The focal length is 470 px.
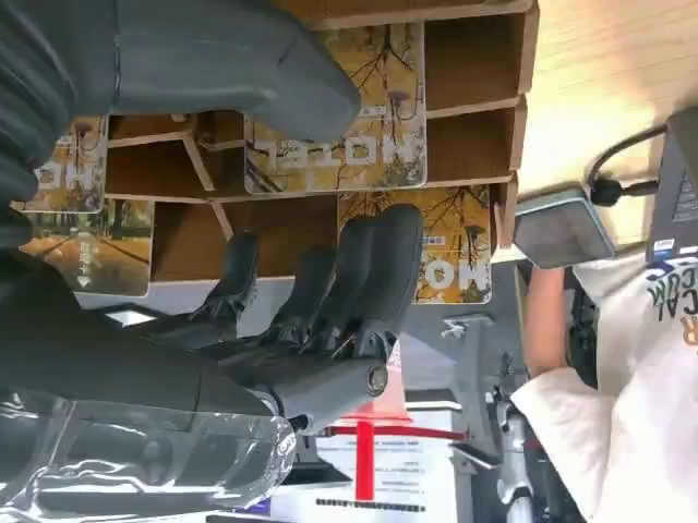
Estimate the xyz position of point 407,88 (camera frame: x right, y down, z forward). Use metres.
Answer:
(0.017, -0.051, 0.140)

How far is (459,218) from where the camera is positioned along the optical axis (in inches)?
6.82

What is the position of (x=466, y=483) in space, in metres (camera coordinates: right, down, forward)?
(1.188, 2.253, 4.740)

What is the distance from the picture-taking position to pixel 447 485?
486.3 cm

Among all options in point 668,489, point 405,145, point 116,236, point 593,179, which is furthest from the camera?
point 668,489

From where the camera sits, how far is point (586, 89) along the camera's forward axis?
0.935ft

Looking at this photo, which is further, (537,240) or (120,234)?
(537,240)

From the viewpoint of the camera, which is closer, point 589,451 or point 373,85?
point 373,85

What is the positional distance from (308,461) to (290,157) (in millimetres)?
1276

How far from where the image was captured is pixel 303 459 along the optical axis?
128.0 cm

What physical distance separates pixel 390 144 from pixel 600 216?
364mm

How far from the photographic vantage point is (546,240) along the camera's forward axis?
0.455 meters

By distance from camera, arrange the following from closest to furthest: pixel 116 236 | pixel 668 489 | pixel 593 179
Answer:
pixel 116 236
pixel 593 179
pixel 668 489

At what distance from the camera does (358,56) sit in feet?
0.469

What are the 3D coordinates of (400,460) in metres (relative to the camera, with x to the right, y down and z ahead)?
(0.557, 2.144, 5.045)

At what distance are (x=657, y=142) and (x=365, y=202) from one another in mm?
270

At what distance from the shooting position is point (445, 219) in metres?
0.174

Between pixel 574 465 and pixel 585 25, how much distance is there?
28.59 inches

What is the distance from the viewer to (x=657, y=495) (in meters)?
0.681

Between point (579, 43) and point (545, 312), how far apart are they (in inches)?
25.41

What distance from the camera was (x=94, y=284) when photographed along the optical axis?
19.0 centimetres

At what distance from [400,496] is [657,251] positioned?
513.9 cm

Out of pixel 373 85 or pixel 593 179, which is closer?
pixel 373 85
